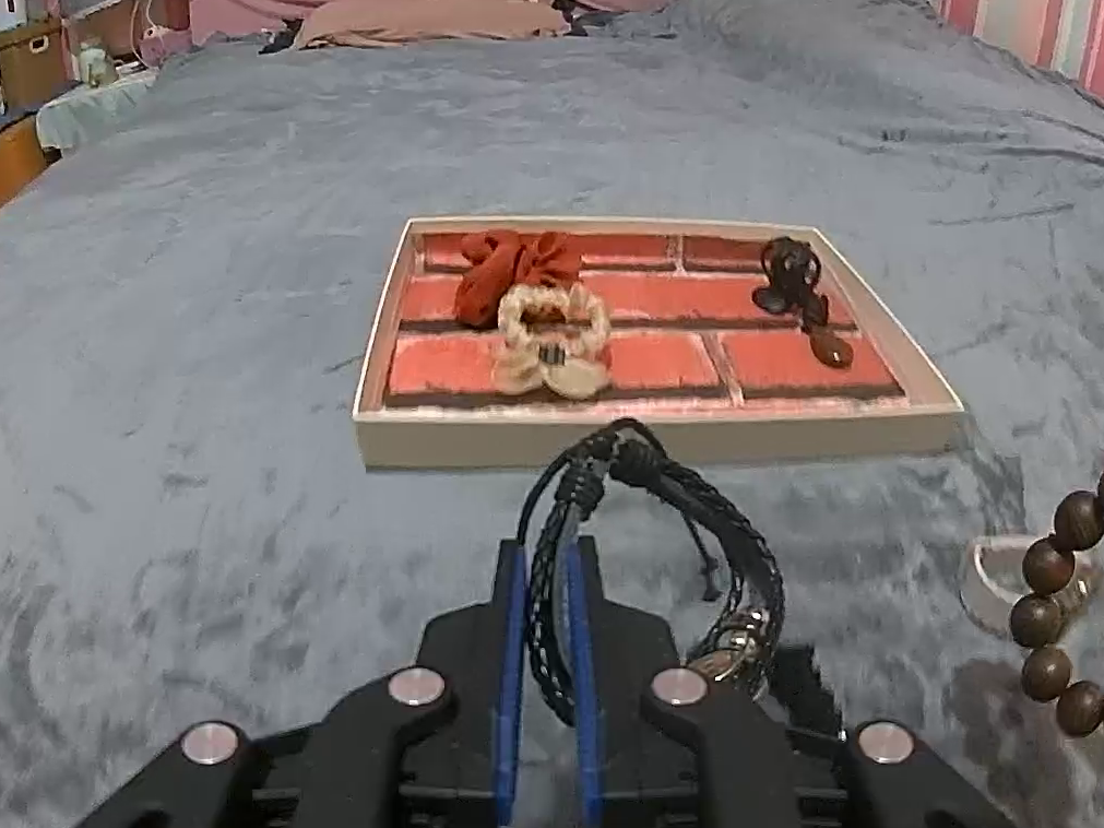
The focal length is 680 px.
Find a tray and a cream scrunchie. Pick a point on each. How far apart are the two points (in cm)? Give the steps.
Tray: pixel (732, 386), depth ≈ 39.2 cm
Cream scrunchie: pixel (561, 356), depth ≈ 38.2 cm
Offset in the image plane ≈ 10.4 cm
Depth offset = 39.2 - 38.2 = 1.0 cm
Total distance = sqrt(offset in the image plane^2 + depth offset^2) = sqrt(10.4^2 + 1.0^2) = 10.4 cm
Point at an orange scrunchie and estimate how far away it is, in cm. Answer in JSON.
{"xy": [507, 257], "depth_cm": 41.5}
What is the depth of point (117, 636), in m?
0.236
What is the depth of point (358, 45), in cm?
134.9
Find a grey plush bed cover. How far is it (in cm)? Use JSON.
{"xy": [76, 513], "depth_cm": 28.9}
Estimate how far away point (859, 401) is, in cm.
38.5
